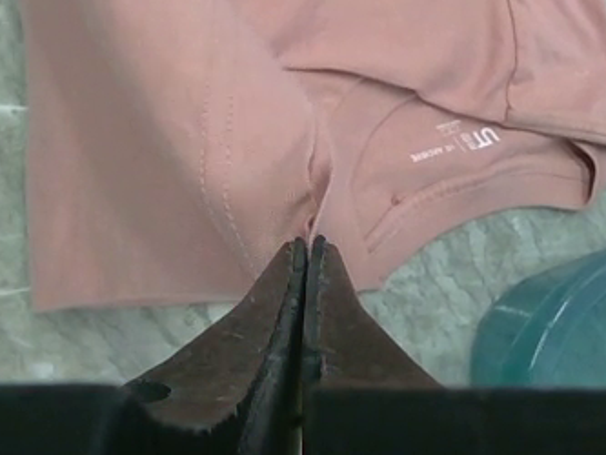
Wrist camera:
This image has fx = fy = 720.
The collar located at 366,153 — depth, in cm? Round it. 35 cm
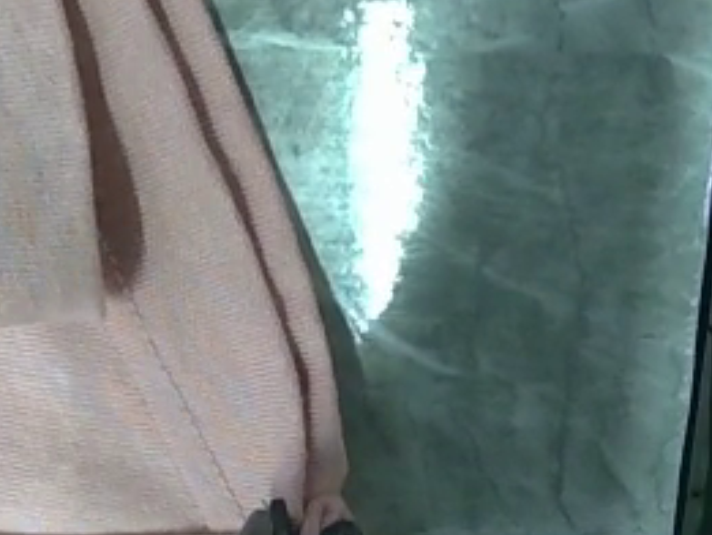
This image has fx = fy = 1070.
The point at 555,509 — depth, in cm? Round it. 14 cm
